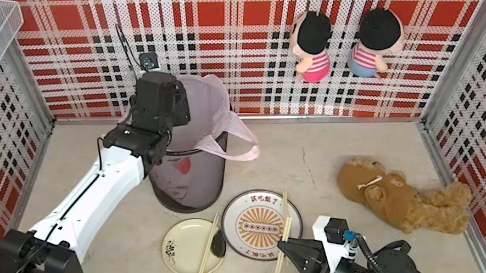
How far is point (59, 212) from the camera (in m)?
0.507
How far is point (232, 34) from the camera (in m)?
1.066
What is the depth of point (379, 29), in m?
0.933
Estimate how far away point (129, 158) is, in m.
0.586
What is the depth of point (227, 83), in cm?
120.9
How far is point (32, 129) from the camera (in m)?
1.213
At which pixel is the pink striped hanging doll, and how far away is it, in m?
(311, 30), 0.967 m
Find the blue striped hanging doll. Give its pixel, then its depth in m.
(381, 32), 0.934 m
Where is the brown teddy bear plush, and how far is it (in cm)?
(367, 181), 96.6 cm
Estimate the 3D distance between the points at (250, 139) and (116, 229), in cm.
43.3
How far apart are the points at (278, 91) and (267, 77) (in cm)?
7.0
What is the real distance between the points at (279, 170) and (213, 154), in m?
0.370
